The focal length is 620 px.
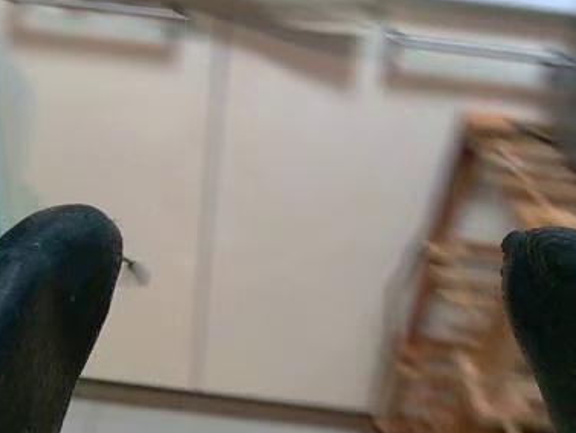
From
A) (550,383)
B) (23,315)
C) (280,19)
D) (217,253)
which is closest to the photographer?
(23,315)

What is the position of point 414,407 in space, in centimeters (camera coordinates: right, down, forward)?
(18.9, 28.5, 95.1)

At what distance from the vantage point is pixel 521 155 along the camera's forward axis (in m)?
0.670

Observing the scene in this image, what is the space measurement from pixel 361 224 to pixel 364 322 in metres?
0.175

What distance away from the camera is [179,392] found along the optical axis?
1094mm

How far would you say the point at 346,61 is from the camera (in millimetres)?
704

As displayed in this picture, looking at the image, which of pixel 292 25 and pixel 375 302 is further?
pixel 375 302

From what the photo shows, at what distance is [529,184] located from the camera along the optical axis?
2.009ft

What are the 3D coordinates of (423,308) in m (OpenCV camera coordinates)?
(0.187, 0.125, 0.868)

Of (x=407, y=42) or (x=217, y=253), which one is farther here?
(x=217, y=253)

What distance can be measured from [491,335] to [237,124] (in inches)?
14.59

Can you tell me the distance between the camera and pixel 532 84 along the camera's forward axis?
28.29 inches

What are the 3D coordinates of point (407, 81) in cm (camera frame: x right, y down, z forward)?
(13.8, -15.7, 71.8)

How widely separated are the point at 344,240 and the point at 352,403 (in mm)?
327

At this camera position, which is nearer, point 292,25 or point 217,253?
point 292,25

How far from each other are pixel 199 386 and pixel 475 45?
666 mm

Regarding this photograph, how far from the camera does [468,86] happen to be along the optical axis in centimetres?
72.0

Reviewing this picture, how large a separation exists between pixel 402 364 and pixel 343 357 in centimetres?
9.8

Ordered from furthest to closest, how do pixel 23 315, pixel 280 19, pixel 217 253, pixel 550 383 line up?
1. pixel 217 253
2. pixel 280 19
3. pixel 550 383
4. pixel 23 315

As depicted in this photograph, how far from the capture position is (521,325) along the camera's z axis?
100mm

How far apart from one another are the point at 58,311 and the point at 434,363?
34.93 inches

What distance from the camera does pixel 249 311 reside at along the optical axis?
0.916 metres

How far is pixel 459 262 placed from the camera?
823mm
